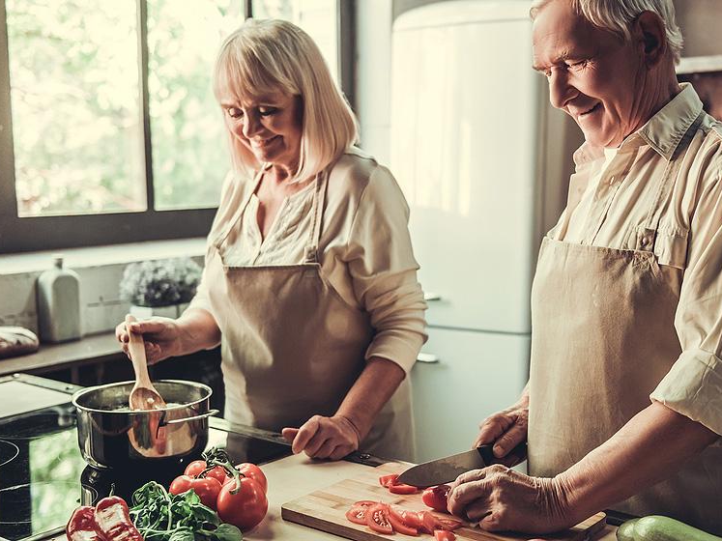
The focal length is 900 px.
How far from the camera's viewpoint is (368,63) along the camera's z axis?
12.6ft

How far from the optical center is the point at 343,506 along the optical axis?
1.24 metres

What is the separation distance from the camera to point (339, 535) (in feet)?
3.85

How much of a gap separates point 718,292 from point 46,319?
2048mm

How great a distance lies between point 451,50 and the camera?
3.06 meters

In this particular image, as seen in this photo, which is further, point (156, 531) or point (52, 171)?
point (52, 171)

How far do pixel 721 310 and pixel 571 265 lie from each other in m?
0.28

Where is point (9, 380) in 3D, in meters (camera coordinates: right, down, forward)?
(-0.82, 0.26, 2.13)

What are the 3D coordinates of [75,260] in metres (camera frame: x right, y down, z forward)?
(-0.90, -0.03, 2.87)

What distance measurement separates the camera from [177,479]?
1247 mm

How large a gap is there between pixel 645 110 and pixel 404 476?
0.63 meters

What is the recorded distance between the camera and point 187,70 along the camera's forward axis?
10.9ft

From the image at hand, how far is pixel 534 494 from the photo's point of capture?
115 centimetres

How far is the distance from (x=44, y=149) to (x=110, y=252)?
1.28 ft

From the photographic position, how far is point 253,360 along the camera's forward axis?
5.98 feet

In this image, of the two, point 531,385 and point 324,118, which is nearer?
point 531,385

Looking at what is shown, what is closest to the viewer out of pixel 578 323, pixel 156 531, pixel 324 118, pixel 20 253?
pixel 156 531

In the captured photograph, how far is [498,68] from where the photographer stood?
299 cm

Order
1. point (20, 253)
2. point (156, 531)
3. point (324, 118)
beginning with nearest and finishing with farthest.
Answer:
point (156, 531) → point (324, 118) → point (20, 253)

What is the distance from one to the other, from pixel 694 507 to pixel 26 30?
2.40 metres

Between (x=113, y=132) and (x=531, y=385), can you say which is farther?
(x=113, y=132)

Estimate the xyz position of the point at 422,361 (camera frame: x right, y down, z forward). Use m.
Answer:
(0.22, 0.33, 3.25)

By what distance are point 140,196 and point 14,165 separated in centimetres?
54
